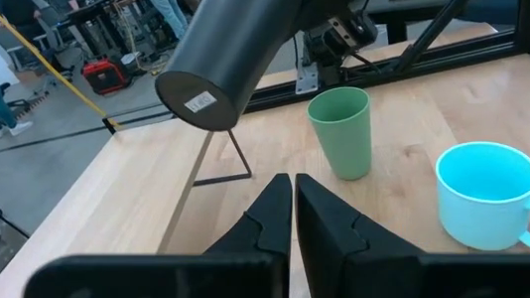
How long is the green cup please?

Around 13.7 centimetres, longest side.

Tell me how wide the green cup is.

Maybe 7.2 centimetres.

